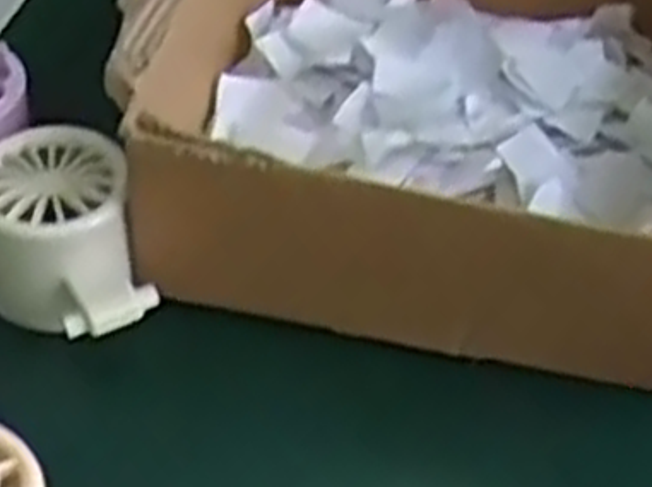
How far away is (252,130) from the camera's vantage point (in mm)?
473

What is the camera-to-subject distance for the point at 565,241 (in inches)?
14.81

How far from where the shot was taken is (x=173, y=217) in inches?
15.98

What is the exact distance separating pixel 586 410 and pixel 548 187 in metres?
0.081

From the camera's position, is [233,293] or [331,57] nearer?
[233,293]

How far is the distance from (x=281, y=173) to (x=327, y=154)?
80mm

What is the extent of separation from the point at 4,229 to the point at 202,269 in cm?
6.4

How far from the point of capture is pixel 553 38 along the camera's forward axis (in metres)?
0.503

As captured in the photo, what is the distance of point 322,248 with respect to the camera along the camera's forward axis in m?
0.405

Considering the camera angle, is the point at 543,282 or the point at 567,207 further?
the point at 567,207

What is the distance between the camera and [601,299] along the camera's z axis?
1.280ft

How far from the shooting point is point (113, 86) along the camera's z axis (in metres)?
0.411

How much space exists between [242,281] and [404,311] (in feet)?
0.181

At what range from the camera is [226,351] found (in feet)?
1.446

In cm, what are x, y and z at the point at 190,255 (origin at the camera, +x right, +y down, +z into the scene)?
(-4.4, 0.4, 41.7)

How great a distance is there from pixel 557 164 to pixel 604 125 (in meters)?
0.036

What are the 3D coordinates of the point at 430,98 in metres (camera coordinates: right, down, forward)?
(0.039, -0.055, 0.475)

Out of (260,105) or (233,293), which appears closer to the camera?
(233,293)

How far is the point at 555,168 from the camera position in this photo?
45.9cm

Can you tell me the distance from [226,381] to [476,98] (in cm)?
14.1

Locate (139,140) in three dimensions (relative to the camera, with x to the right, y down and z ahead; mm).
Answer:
(-57, -32, 391)
